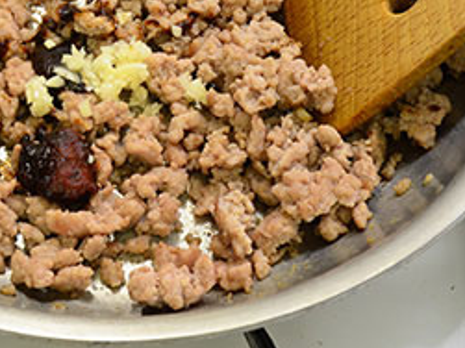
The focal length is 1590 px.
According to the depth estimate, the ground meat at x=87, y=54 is 46.8 cm from the camera.
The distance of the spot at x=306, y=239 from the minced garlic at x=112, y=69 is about 7.4 cm.
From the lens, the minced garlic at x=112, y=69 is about 45.7 cm away.
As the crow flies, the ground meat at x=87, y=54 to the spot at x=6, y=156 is 3.9 cm.
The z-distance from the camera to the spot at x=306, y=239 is 43.3 cm.
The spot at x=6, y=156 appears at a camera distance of 45.5 cm.
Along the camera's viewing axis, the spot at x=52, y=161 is 43.9 cm out.
